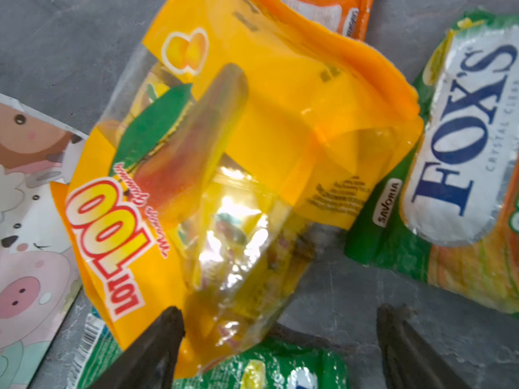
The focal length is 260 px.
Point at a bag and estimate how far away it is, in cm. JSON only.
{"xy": [497, 214], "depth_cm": 9.4}
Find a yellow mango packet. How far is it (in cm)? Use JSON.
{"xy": [258, 121], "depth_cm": 9.0}
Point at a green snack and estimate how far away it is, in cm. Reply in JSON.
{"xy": [281, 377], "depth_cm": 12.3}
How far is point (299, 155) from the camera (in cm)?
8.8
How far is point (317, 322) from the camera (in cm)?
13.4
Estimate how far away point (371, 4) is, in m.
0.16
